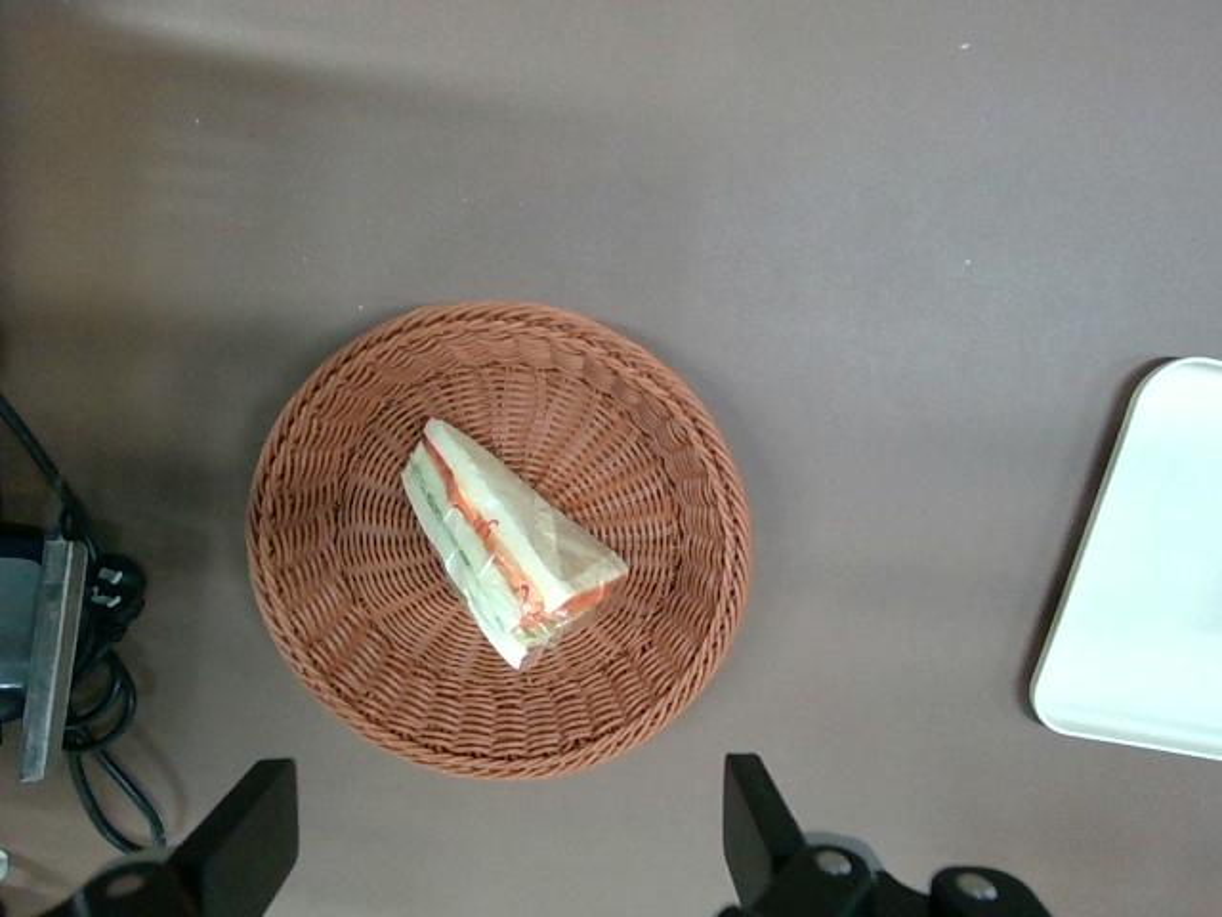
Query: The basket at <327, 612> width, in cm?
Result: 28.7 cm
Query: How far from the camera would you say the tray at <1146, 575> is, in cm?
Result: 49.1 cm
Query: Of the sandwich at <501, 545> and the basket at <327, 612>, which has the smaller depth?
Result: the sandwich
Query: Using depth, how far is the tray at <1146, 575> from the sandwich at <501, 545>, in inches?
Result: 16.9 in
